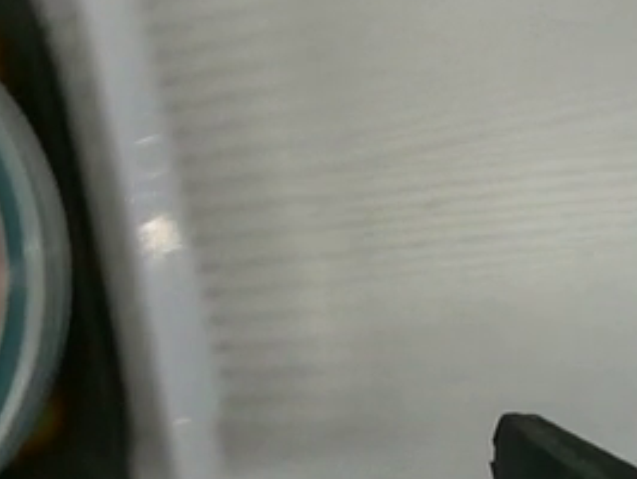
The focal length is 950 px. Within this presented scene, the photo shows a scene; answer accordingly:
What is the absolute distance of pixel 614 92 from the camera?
338 mm

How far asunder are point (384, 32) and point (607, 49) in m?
0.08

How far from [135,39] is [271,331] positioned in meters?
0.13

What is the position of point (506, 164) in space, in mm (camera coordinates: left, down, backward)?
(-65, -26, -342)

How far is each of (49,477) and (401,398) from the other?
12.9cm

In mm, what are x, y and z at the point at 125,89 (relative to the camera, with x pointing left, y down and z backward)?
(55, -42, -264)

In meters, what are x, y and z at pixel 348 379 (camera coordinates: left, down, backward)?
(-0.010, 0.052, -0.347)

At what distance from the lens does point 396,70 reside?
35.0 centimetres

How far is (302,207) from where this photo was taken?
0.35m

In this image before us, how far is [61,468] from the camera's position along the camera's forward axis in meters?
0.32

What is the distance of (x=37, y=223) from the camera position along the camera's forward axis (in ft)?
0.99

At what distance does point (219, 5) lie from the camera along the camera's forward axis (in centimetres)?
36.2

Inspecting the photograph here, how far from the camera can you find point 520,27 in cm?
34.4

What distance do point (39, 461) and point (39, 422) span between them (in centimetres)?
1.4

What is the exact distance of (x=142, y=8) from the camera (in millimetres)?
365

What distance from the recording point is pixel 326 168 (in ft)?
1.16

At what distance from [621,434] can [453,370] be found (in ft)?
0.20

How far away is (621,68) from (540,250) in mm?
68
